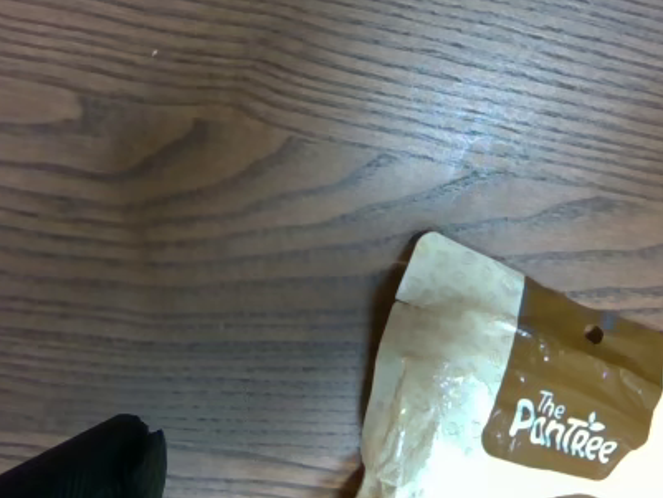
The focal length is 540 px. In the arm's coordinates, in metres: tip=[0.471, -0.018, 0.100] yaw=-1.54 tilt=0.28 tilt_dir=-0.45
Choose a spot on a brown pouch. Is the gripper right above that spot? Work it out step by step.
Brown pouch: at (543, 404)
Going straight down, the gripper lands at: (368, 290)
Offset right in the picture ≈ 0.060 m
Offset up in the picture ≈ -0.037 m
Picture right, in the arm's axes = (cos(yaw), sin(yaw)) = (cos(-1.54), sin(-1.54)) = (0.031, -1.000)
Picture up, in the arm's axes = (-sin(yaw), cos(yaw)) = (1.000, 0.031)
Move = offset right * picture right + offset up * picture up = 0.060 * (0.031, -1.000) + (-0.037) * (1.000, 0.031) = (-0.035, -0.061) m
Target = tip + move = (0.471, -0.018) + (-0.035, -0.061) = (0.436, -0.079) m
Distance to move = sqrt((-0.035)^2 + (-0.061)^2) = 0.070 m
Lined up (within 0.02 m)? 0.070 >= 0.02, so no
